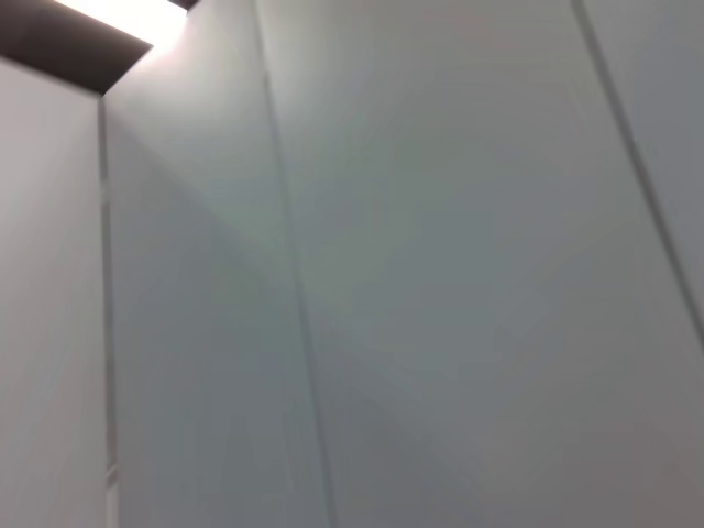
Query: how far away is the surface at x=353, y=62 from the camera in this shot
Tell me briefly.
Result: 82.1 centimeters from the camera.
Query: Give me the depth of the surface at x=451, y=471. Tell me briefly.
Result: 63.7 centimeters, roughly.
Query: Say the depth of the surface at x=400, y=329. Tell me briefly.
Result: 70.5 centimeters, roughly.
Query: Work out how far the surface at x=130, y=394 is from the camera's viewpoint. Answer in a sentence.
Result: It's 100.1 centimeters away.
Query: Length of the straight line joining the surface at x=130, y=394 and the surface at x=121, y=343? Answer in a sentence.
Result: It comes to 8.6 centimeters.
